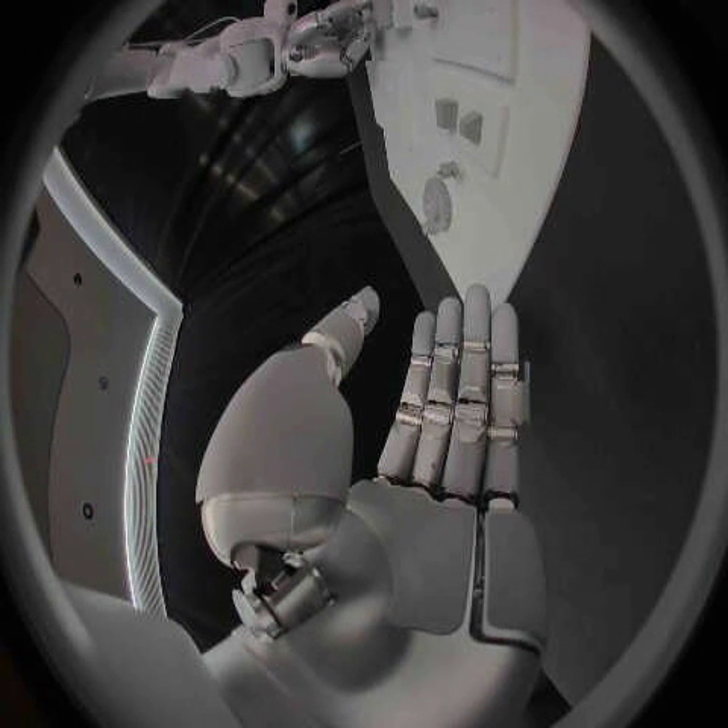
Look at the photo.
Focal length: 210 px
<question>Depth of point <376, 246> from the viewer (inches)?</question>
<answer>The camera is 53.9 in from point <376, 246>.</answer>
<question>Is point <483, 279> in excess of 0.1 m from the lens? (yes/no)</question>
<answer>Yes</answer>
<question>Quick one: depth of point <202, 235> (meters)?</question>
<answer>Close to 1.095 m.</answer>
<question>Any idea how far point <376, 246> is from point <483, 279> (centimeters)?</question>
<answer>Roughly 133.9 cm in a straight line.</answer>
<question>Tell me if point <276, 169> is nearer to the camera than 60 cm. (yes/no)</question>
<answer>No</answer>
